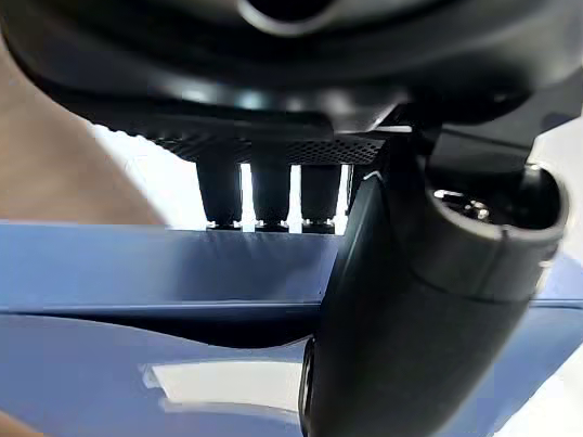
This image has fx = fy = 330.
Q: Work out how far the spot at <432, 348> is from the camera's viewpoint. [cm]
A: 6.2
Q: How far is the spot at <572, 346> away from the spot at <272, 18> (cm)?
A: 16.0
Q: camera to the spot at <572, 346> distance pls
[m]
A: 0.127
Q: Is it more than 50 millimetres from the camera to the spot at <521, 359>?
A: yes
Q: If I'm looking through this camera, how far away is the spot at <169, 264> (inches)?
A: 4.1
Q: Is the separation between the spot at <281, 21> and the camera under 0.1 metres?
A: yes
